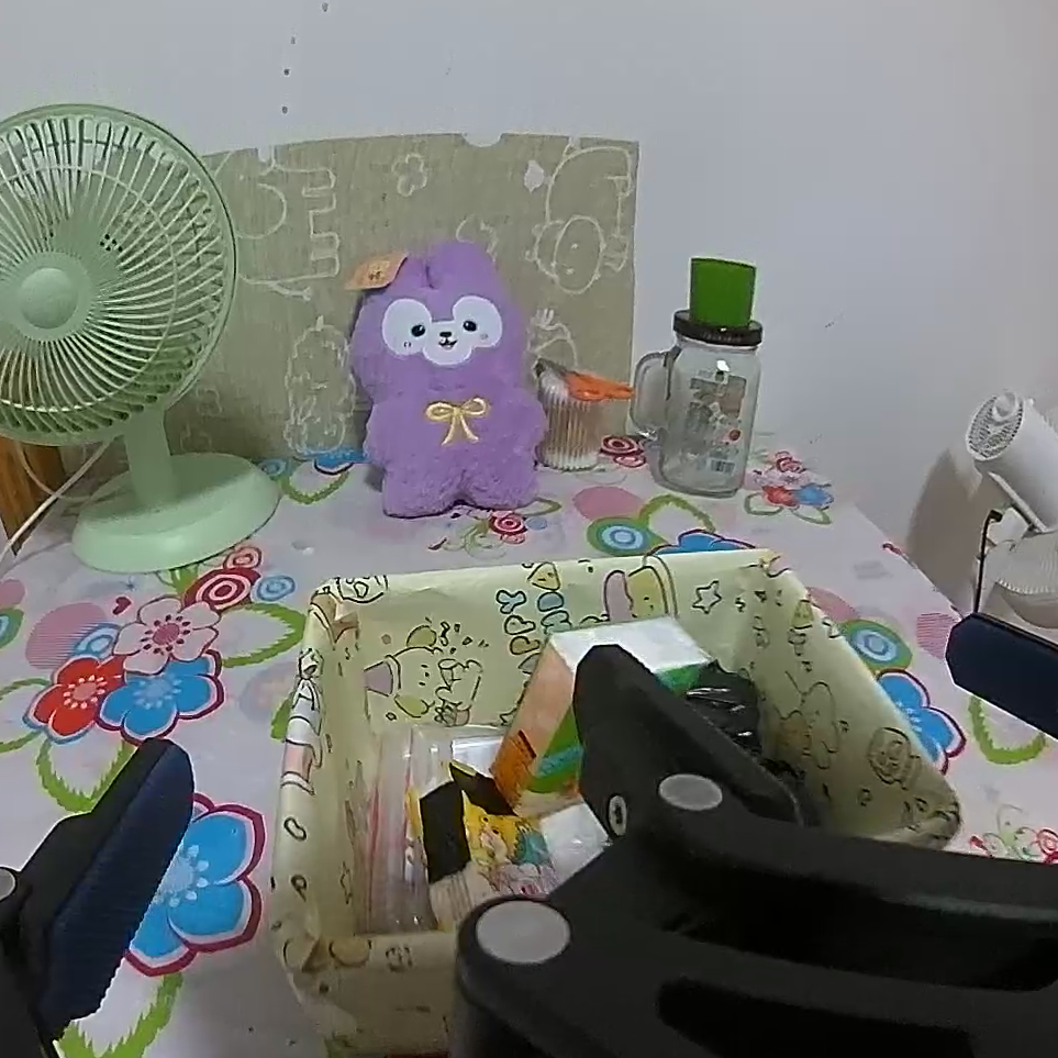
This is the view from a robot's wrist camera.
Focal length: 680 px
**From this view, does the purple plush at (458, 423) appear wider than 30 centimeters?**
no

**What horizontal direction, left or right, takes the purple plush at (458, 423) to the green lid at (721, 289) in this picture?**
right

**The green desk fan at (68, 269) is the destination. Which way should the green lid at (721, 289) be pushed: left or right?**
left

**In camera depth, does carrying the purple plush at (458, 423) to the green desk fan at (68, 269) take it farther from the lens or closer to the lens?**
closer

